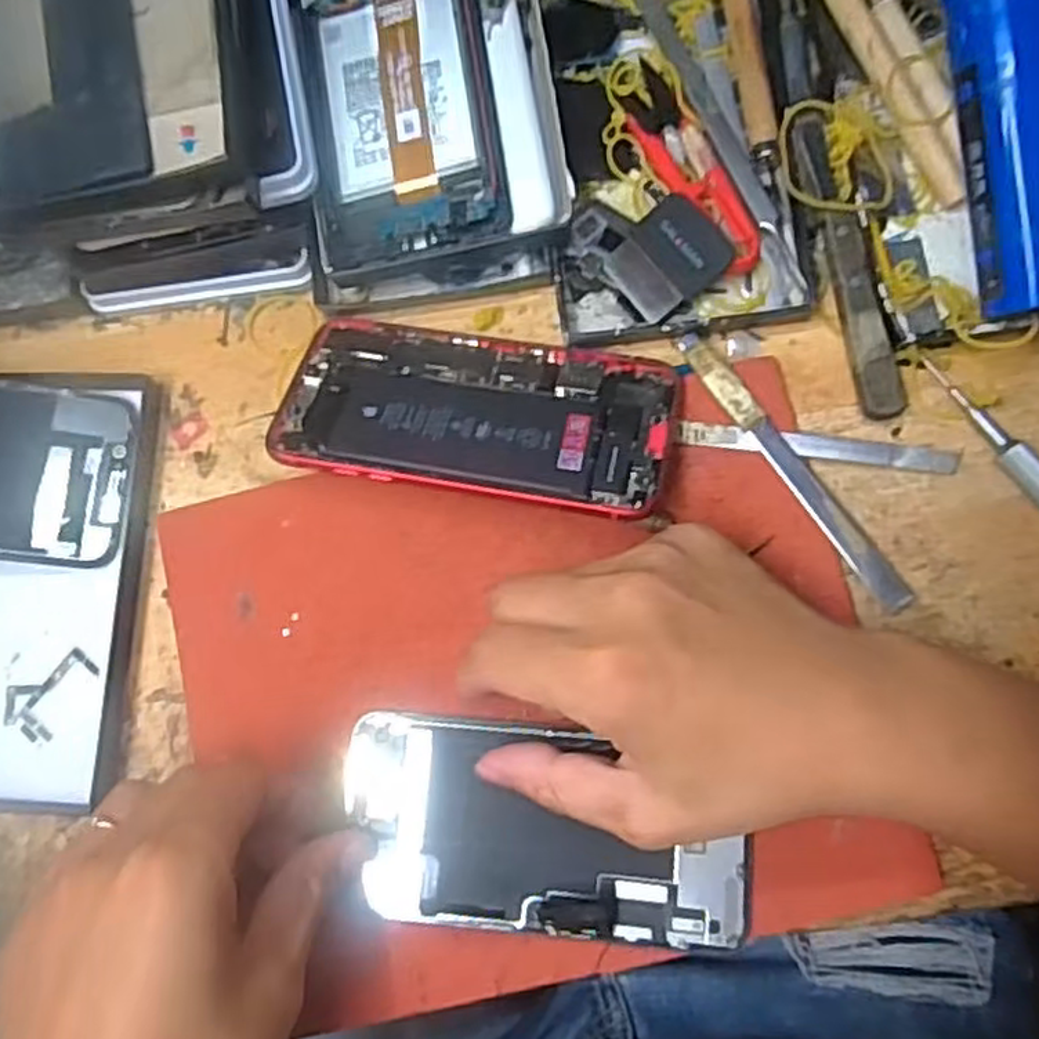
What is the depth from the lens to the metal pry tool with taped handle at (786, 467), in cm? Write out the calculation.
Opposite edges: (684, 334), (904, 608)
Real size across the view: about 13.3 cm
Size in the image = sqrt((904 - 684)^2 + (608 - 334)^2) = 351 px
Focal length: about 890 px
Depth = focal length * real size / size in the image = 890 * 13.3 / 351 = 33.7 cm
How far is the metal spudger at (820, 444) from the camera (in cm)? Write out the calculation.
Opposite edges: (681, 430), (960, 463)
Real size across the view: about 10.8 cm
Size in the image = sqrt((960 - 681)^2 + (463 - 430)^2) = 281 px
Depth = focal length * real size / size in the image = 890 * 10.8 / 281 = 34.2 cm
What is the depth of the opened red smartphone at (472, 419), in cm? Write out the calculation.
Opposite edges: (287, 386), (673, 446)
Real size across the view: about 15.1 cm
Size in the image = sqrt((673 - 287)^2 + (446 - 386)^2) = 391 px
Depth = focal length * real size / size in the image = 890 * 15.1 / 391 = 34.4 cm
